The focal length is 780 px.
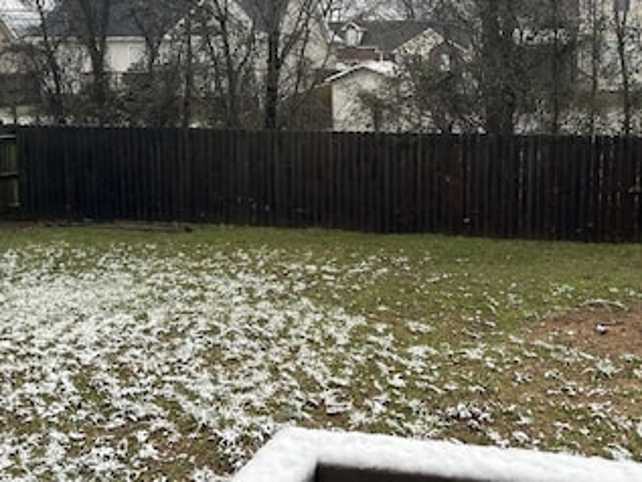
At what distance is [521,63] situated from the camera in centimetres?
1094

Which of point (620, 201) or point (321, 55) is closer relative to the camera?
point (620, 201)

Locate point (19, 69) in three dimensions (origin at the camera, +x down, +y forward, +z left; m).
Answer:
(-3.20, 14.49, 5.59)

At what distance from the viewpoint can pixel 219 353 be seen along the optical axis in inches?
221

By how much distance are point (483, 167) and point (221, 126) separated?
4.95m

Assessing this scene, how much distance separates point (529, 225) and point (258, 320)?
534 centimetres

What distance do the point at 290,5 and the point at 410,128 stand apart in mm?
3191

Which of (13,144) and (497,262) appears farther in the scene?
(13,144)

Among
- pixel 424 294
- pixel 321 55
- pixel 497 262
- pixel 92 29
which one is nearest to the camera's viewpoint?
pixel 424 294

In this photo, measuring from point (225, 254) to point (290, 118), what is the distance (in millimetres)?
4544

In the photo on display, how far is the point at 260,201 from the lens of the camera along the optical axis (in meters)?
11.7

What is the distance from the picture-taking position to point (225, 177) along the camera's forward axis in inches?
465

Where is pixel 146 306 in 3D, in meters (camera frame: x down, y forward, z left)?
(0.56, 6.95, 1.52)

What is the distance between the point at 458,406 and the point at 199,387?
5.25ft

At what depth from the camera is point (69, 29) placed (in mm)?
13950

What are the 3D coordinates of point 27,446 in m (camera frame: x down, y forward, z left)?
(1.06, 4.21, 1.52)

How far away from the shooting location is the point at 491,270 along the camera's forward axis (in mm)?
8469

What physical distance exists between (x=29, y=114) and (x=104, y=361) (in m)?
11.3

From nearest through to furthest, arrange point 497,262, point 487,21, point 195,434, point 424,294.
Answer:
point 195,434 → point 424,294 → point 497,262 → point 487,21

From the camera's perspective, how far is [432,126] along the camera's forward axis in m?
11.8

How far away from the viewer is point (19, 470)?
397 cm

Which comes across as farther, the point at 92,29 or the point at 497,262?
the point at 92,29

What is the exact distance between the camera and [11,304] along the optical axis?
7.07 m
